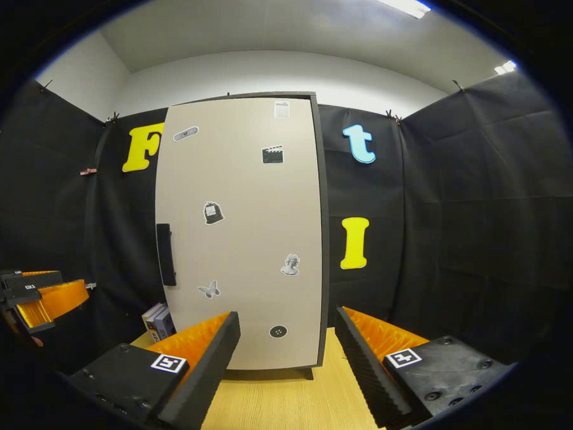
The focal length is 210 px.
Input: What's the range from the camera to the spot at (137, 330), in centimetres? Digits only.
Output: 58.5
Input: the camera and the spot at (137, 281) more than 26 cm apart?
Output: yep
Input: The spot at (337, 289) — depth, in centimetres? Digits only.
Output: 109.9
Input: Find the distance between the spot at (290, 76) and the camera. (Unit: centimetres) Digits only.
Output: 104.3
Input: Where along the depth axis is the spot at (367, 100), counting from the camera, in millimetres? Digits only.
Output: 1161
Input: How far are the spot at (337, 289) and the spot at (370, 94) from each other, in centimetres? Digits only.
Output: 155.3
